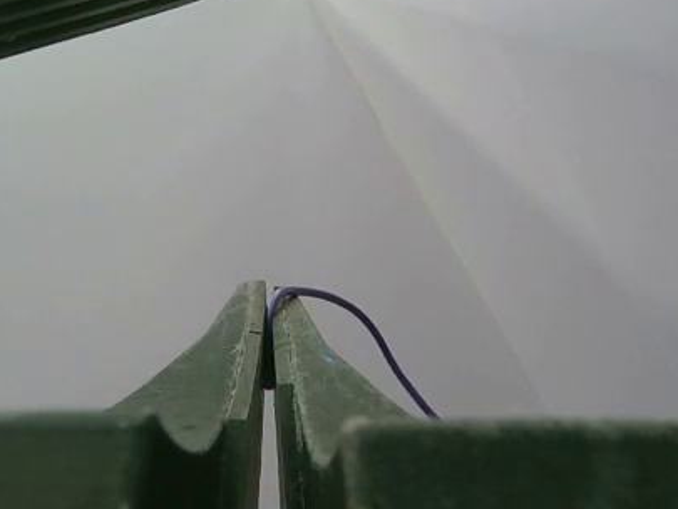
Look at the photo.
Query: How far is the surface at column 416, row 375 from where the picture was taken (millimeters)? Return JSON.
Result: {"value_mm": 819}
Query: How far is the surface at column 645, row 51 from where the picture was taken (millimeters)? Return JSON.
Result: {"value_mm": 593}
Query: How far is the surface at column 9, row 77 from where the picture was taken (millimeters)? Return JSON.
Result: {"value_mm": 638}
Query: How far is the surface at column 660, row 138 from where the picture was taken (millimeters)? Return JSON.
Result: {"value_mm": 623}
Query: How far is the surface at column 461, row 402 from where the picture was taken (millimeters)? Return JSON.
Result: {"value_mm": 846}
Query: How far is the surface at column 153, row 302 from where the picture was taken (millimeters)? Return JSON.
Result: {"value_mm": 665}
